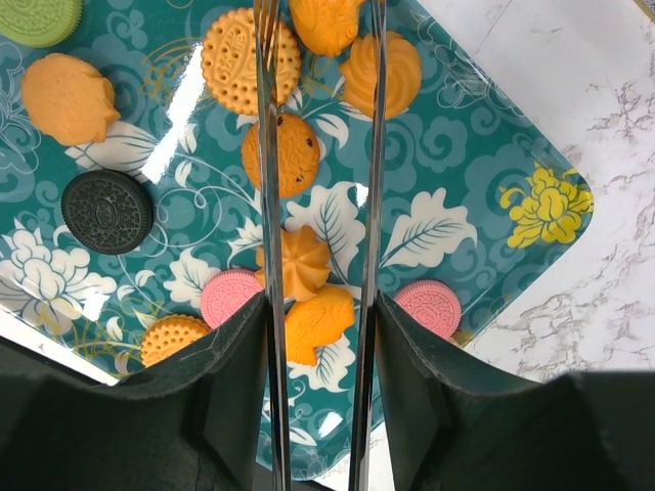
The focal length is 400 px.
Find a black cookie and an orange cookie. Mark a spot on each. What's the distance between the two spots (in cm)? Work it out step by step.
Black cookie: pixel (107, 214), depth ≈ 20.8 cm
Orange cookie: pixel (299, 152), depth ≈ 20.8 cm
Offset across the image ≈ 10.5 cm
Depth offset = 20.8 - 20.8 = 0.0 cm
Straight-line distance = √(offset across the image² + depth offset²) = √(10.5² + 0.0²) = 10.5 cm
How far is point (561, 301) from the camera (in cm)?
25.5
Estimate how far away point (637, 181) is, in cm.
23.2
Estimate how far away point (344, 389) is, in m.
0.266
